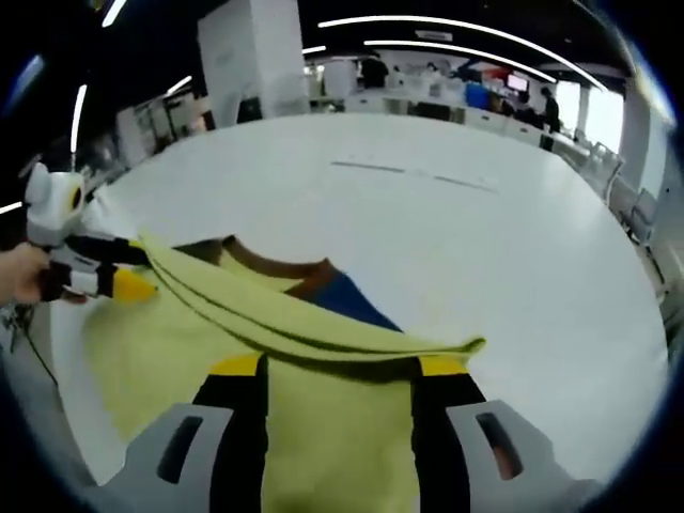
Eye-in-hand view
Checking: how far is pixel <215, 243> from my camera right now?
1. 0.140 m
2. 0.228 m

2. 0.228 m

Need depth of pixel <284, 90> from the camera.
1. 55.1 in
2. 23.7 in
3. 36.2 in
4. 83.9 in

4. 83.9 in

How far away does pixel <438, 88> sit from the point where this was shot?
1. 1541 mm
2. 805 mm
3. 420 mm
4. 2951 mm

1. 1541 mm

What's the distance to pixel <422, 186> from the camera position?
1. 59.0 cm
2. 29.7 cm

2. 29.7 cm

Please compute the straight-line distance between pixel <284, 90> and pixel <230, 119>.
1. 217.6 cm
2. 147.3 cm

2. 147.3 cm

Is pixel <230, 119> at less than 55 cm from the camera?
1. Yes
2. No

2. No

